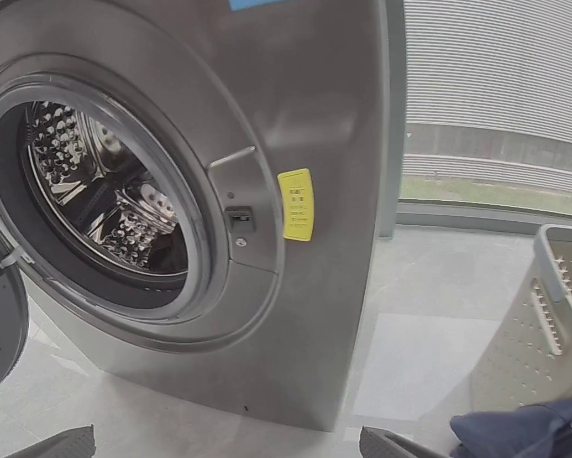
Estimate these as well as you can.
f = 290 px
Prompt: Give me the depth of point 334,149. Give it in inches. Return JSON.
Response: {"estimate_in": 6.8}

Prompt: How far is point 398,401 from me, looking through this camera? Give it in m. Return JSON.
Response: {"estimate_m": 0.506}

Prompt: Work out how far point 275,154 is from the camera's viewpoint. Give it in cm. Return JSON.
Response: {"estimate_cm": 18.1}

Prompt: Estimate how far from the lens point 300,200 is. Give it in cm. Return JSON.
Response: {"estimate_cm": 19.6}

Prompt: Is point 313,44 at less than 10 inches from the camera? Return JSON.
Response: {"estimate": true}

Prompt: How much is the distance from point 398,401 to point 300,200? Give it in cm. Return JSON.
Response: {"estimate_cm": 52.1}

